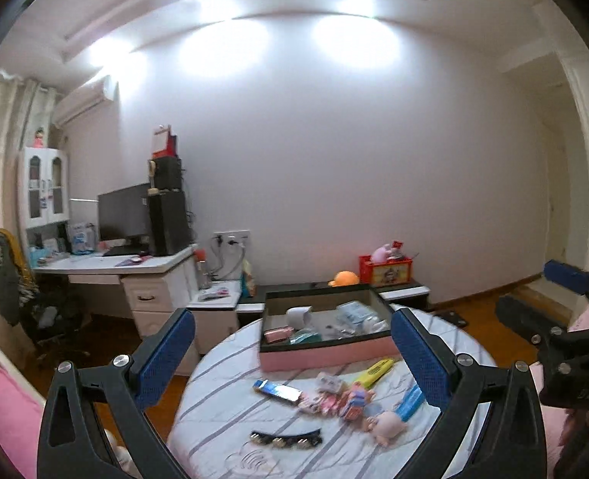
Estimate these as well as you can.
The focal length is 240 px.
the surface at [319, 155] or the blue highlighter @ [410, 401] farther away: the surface at [319, 155]
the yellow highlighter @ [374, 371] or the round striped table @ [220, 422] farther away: the yellow highlighter
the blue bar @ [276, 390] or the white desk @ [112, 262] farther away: the white desk
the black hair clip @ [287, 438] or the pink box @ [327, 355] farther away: the pink box
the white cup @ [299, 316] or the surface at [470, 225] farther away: the surface at [470, 225]
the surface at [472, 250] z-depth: 167 cm
